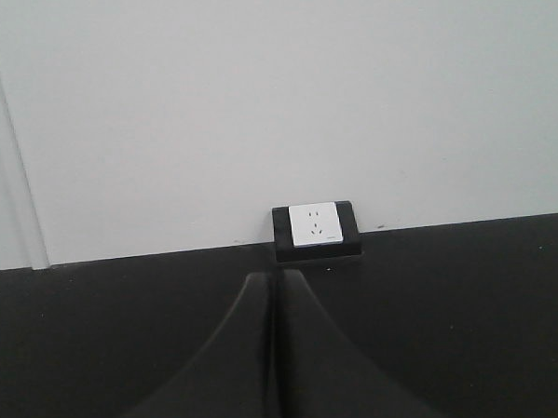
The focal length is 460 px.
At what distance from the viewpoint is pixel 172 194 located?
2.696 feet

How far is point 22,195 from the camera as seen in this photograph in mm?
801

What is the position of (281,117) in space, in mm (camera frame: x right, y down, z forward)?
(5, -158, 784)

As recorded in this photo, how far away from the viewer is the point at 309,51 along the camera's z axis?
746 mm

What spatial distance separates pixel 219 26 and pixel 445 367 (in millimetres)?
582

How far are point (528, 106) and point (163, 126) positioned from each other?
0.64m

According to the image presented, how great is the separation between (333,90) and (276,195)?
0.21m

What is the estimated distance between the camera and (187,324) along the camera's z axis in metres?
0.64

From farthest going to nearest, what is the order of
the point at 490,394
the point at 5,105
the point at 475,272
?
1. the point at 5,105
2. the point at 475,272
3. the point at 490,394

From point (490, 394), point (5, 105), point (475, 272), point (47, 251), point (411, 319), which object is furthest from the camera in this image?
point (47, 251)

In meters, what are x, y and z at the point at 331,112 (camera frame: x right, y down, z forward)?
(0.090, -0.168, 0.786)

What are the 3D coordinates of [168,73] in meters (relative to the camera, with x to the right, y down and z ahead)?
(-0.184, -0.225, 0.745)

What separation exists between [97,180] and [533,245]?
0.75 meters

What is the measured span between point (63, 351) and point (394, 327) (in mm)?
426

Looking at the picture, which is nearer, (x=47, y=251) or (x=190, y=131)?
(x=190, y=131)

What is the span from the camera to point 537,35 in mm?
757

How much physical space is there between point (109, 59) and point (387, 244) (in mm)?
563

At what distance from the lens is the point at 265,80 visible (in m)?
0.76

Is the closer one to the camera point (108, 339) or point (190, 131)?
point (108, 339)

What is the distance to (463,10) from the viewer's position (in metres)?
0.74

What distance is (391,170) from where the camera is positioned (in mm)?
831

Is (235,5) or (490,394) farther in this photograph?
(235,5)

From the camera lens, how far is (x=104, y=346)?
603 mm
